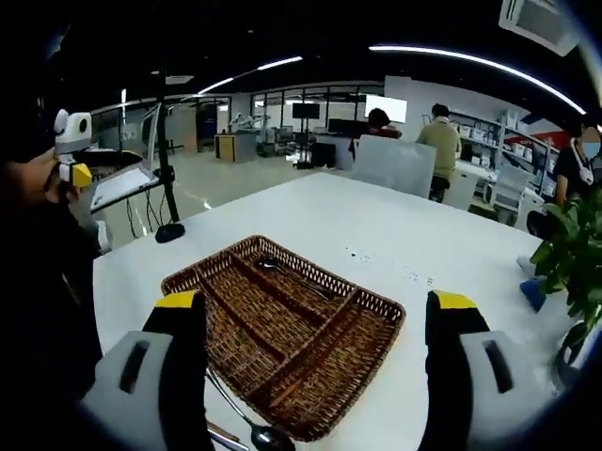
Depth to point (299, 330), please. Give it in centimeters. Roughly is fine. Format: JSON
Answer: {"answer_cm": 27}
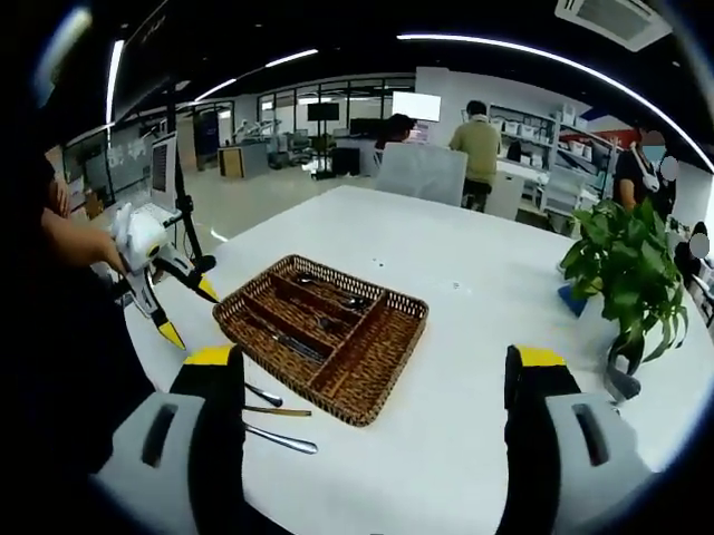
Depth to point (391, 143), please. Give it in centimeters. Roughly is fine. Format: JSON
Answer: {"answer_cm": 114}
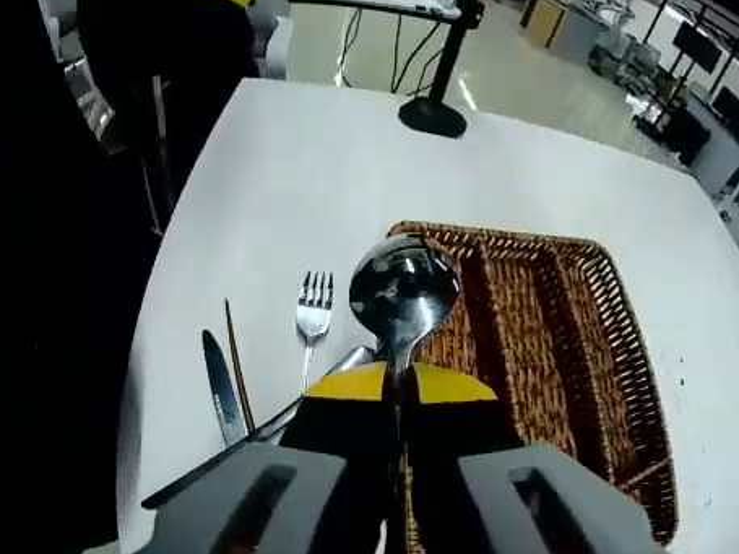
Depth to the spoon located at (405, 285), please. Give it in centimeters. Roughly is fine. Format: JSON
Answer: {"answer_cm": 14}
